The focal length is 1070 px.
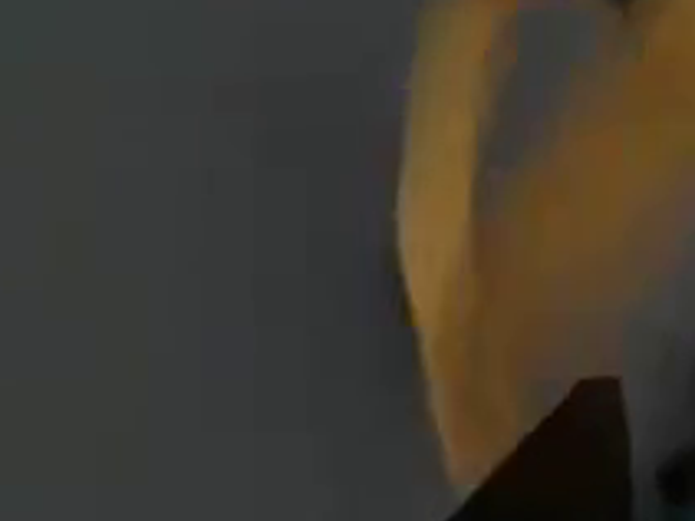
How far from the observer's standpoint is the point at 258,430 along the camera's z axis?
0.735ft

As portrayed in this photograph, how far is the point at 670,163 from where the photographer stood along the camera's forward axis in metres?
0.129

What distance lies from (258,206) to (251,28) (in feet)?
0.142

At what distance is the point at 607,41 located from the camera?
262mm

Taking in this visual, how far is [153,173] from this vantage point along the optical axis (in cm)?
24.0

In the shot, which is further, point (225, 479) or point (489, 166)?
point (489, 166)

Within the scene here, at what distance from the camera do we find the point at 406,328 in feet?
0.766

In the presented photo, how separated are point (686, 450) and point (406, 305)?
70mm

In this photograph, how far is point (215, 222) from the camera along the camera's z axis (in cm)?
23.7

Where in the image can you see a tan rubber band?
[604, 136]

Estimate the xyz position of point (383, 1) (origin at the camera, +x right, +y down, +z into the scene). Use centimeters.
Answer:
(0.9, -6.2, 25.8)

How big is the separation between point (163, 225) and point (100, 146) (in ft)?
0.072

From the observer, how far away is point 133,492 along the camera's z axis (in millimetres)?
218

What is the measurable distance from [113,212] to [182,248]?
0.016m

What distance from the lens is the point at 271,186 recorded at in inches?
9.49

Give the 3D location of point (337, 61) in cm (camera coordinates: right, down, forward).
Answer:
(-0.1, -4.6, 25.2)

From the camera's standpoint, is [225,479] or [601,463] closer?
[601,463]
